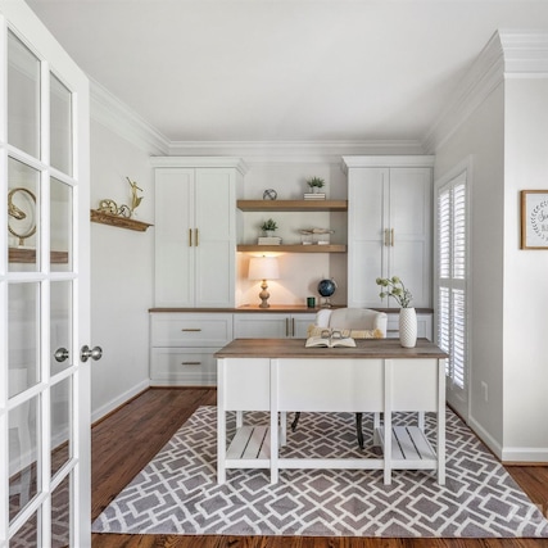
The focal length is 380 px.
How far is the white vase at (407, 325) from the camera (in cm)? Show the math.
Endpoints: (408, 307), (408, 348)
Actual span ≈ 24.2 cm
Span in the image = 348 - 307 = 41 px
Distance from the camera = focal length × actual span / span in the image = 380 × 24.2 / 41 = 224.3 cm
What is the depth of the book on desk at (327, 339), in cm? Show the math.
Endpoints: (306, 339), (354, 340)
Actual span ≈ 28.6 cm
Span in the image = √((354 - 306)² + (340 - 339)²) = 48 px
Distance from the camera = focal length × actual span / span in the image = 380 × 28.6 / 48 = 226.4 cm
